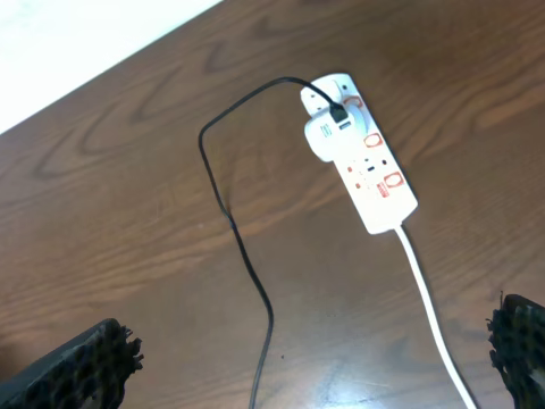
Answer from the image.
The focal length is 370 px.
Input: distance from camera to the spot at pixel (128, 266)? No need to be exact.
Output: About 540 mm.
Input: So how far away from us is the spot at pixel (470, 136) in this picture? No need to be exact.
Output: About 414 mm.
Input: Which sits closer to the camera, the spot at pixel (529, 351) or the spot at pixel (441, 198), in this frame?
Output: The spot at pixel (529, 351).
